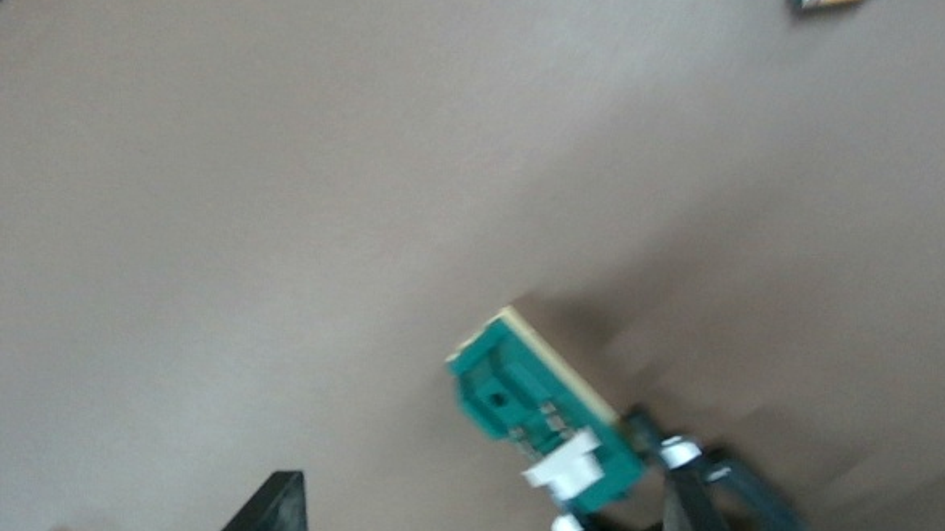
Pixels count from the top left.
The distance from the fingertips to the switch near (532, 414) is 6.7 inches.
